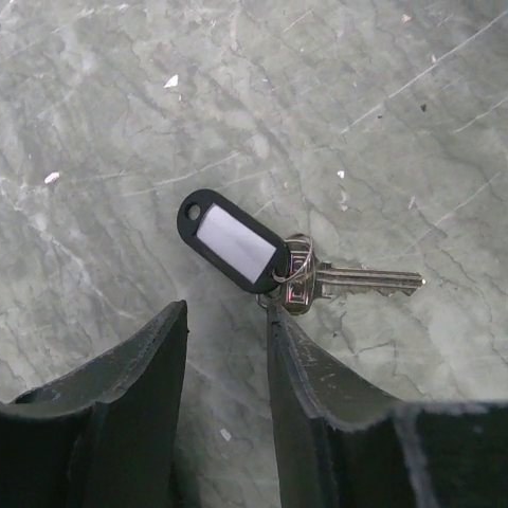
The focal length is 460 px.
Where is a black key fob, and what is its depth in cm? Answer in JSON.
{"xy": [222, 233], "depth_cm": 16.3}
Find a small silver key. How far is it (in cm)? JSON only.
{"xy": [326, 283], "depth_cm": 15.0}
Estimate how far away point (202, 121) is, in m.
0.175
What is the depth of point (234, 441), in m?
0.154
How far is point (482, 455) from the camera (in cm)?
3.1
